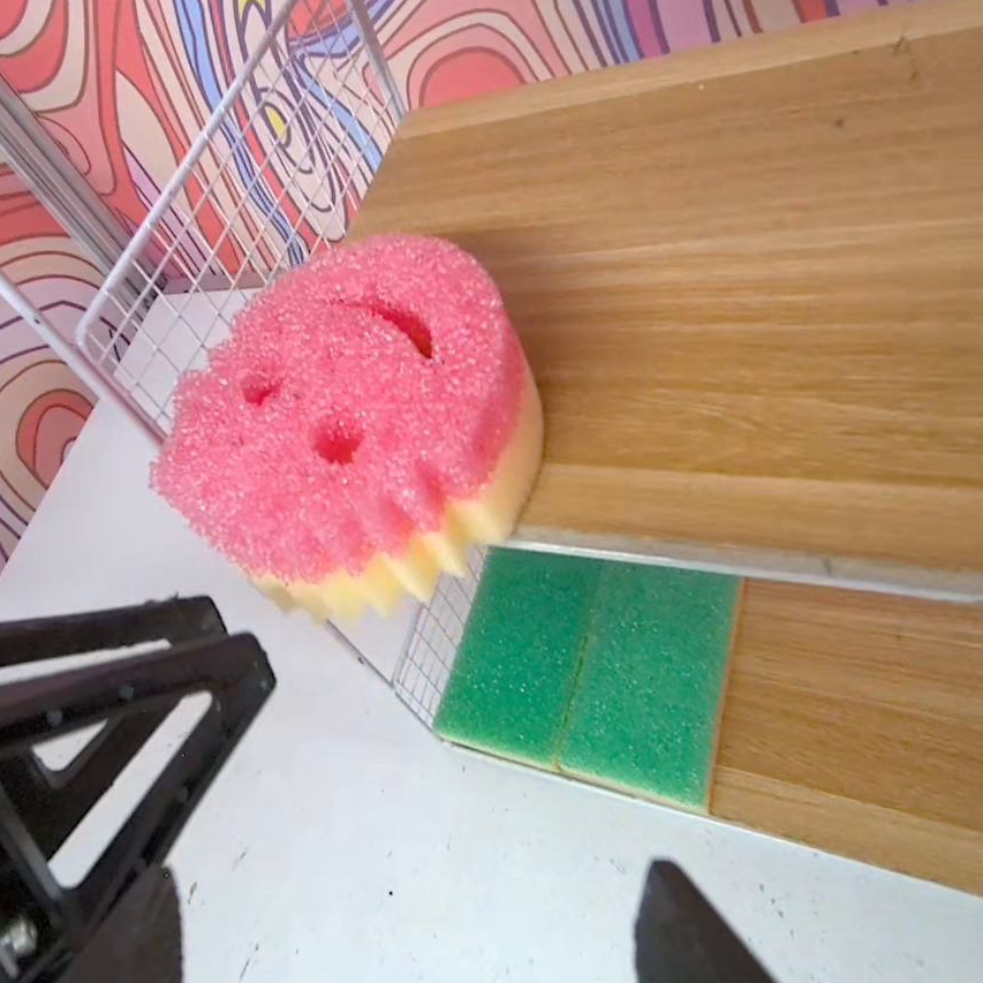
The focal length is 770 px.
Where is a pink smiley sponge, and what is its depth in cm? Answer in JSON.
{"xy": [352, 450], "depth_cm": 20.7}
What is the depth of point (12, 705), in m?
0.156
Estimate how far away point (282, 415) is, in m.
0.214
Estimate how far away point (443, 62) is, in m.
0.569
